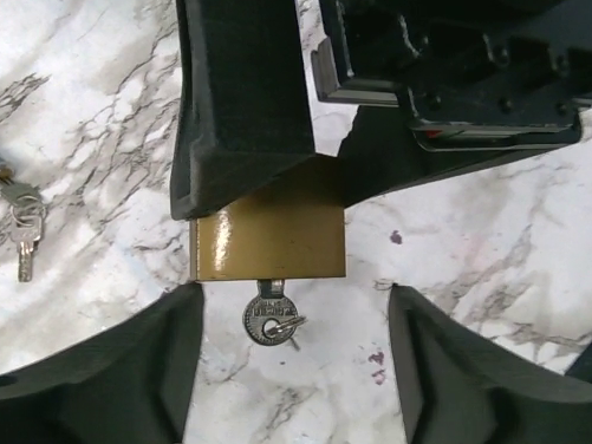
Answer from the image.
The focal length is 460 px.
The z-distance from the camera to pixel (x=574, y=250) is 313 millimetres.
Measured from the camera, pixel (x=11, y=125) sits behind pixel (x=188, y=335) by 177 millimetres.
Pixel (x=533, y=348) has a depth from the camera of 293 millimetres.
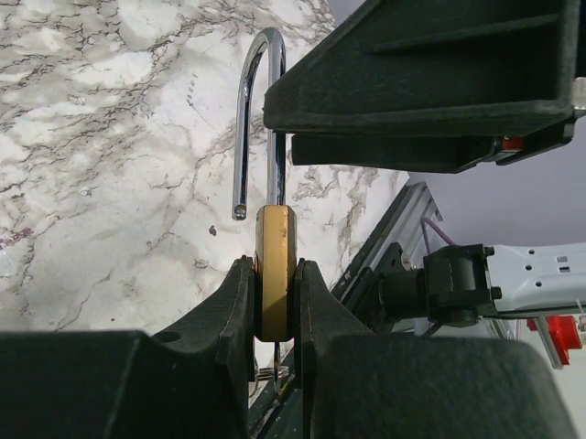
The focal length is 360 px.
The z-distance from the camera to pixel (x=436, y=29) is 101 millimetres.
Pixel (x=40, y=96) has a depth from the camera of 239 millimetres.
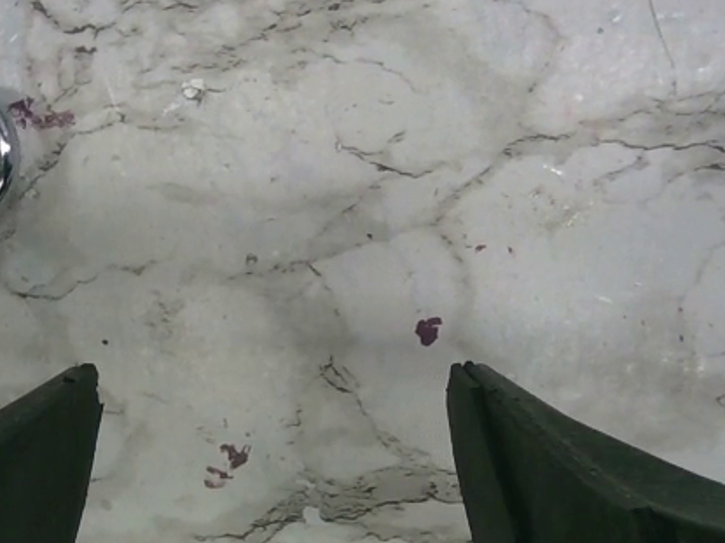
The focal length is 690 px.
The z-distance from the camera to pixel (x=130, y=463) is 235 millimetres.
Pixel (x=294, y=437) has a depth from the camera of 228 millimetres.
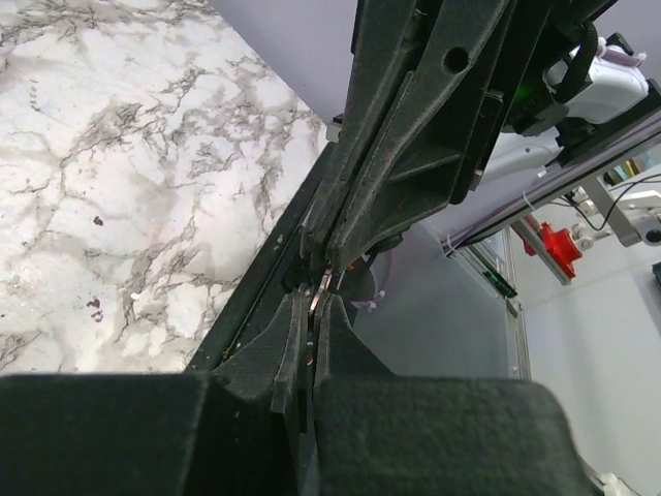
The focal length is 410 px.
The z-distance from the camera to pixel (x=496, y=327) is 832 millimetres.
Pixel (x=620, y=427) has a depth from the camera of 1888 millimetres.
